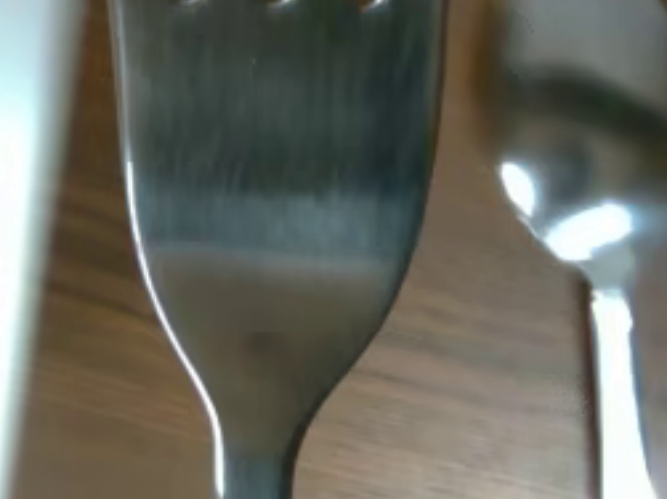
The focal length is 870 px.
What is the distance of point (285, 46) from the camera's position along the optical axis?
0.084 metres

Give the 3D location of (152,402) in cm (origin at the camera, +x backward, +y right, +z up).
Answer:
(-21.4, -4.6, -3.9)

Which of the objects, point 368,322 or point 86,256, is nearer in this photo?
point 368,322

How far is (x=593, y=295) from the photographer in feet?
0.673

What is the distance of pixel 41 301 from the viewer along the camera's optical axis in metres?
0.207

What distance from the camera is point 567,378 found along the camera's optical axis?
8.30 inches

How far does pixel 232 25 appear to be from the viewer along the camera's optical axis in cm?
8.3

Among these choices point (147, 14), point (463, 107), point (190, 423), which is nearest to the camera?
point (147, 14)

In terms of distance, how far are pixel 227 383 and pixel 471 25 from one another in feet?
0.404

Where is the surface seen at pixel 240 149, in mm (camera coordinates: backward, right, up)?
(-86, -9, 10)

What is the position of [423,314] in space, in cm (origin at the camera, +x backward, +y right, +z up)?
(-20.7, 2.1, -1.6)

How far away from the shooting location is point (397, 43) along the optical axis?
8.6 centimetres

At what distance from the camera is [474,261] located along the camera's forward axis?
0.203m

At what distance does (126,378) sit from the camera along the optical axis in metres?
0.212

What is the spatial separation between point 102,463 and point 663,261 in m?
0.145

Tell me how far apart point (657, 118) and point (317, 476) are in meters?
0.116

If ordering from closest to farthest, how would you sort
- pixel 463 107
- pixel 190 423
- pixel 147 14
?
1. pixel 147 14
2. pixel 463 107
3. pixel 190 423

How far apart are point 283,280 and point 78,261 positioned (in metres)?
0.129

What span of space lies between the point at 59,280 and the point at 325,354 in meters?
0.132

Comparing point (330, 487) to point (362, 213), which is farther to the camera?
point (330, 487)

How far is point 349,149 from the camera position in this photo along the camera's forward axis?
0.284 ft

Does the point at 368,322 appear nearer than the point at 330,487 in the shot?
Yes
